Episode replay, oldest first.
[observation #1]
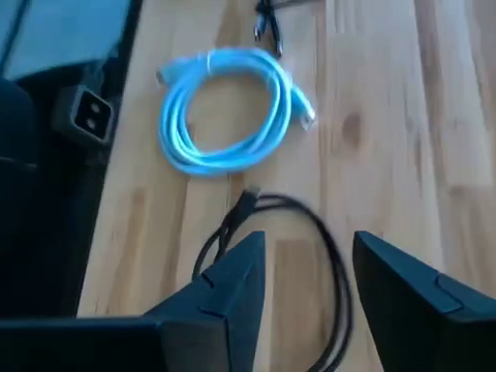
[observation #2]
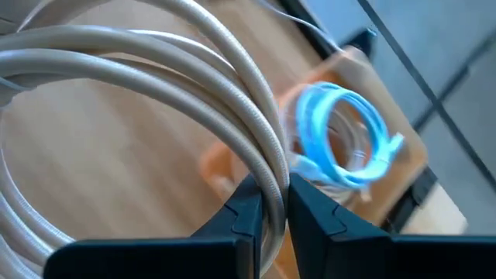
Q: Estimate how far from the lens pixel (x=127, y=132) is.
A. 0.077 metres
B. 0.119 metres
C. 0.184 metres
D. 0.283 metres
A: D
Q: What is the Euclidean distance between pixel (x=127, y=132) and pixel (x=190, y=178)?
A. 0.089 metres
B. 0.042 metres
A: A
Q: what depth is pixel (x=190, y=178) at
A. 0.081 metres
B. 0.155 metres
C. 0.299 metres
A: C
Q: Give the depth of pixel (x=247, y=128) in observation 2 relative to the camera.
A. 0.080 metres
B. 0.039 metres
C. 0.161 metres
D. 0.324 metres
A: A
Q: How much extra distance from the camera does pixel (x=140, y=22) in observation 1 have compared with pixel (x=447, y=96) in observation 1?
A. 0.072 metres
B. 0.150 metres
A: B
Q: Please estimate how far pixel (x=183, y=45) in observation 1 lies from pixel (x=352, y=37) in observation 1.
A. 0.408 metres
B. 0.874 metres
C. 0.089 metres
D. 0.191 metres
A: D
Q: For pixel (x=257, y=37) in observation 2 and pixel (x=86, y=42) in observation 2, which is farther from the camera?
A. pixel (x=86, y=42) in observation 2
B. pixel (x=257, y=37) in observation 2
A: B
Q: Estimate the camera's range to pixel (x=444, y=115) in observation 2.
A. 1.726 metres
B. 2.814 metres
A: A
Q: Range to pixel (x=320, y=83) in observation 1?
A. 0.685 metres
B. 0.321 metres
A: B
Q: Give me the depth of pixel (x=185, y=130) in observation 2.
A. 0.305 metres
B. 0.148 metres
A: A
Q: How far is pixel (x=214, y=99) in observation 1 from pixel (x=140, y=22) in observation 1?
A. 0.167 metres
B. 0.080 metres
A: A
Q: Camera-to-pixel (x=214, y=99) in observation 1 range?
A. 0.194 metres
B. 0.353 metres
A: B
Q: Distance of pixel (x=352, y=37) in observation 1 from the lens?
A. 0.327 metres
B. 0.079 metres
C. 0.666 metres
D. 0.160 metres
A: A
